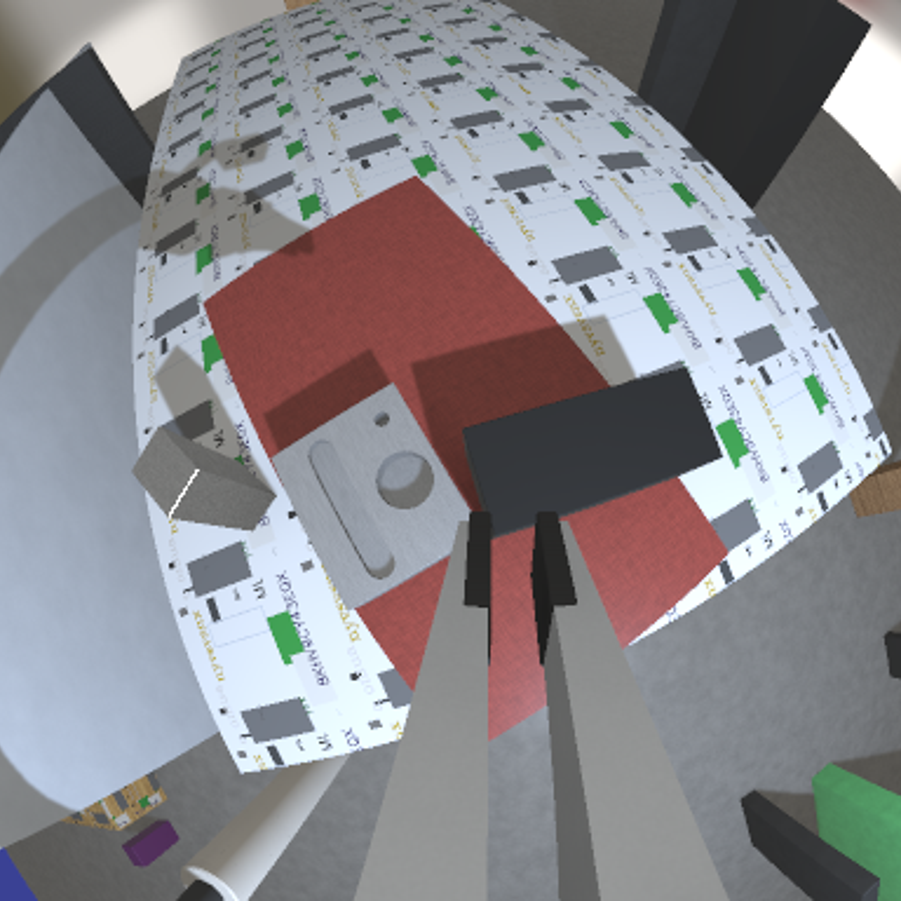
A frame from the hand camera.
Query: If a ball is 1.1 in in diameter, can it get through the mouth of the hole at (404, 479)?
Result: yes
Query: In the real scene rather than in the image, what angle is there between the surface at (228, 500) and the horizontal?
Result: 90 degrees
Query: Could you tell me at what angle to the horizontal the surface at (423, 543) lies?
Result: 0 degrees
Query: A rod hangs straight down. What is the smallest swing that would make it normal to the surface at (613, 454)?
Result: 0 degrees
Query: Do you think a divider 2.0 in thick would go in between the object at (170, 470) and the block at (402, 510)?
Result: no
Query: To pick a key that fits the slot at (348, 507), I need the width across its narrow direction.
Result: 0.9 in
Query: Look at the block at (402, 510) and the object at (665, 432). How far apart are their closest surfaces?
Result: 0.2 in
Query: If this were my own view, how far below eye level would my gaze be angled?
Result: 76 degrees
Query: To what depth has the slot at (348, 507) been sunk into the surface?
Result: 0.3 in
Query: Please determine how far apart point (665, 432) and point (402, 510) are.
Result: 8.3 in
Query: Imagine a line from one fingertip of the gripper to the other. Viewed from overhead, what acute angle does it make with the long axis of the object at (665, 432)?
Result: 17 degrees
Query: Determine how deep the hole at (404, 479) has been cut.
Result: 0.8 in
